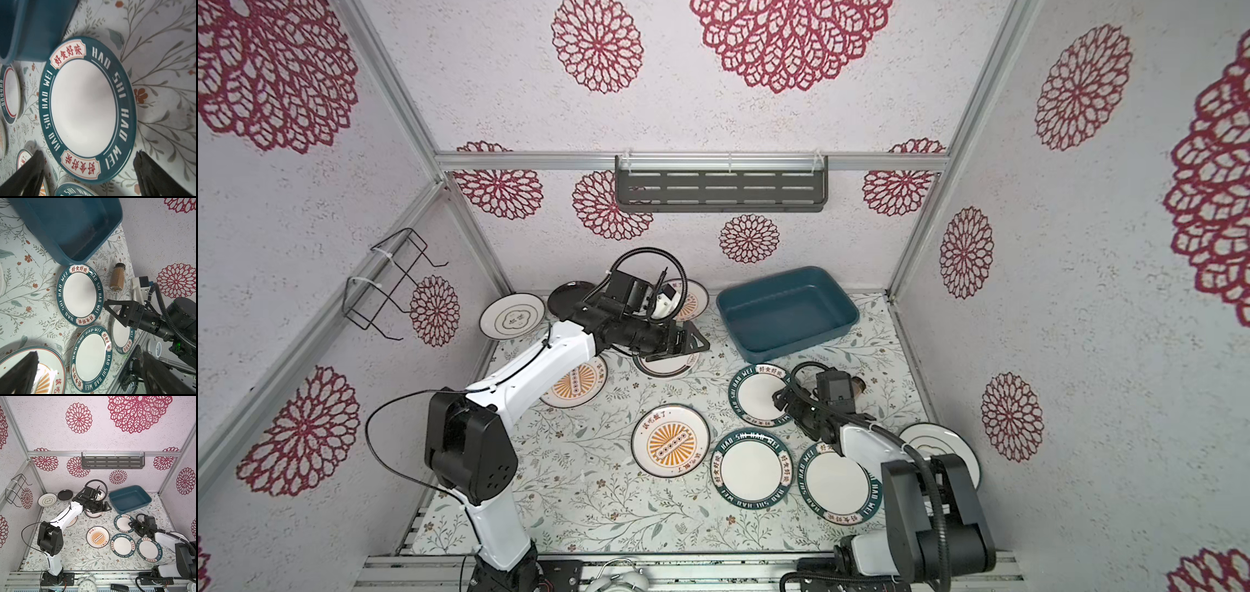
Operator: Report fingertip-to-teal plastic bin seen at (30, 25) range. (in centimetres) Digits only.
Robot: 14.9
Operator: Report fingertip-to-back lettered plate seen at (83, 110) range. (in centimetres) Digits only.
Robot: 7.6
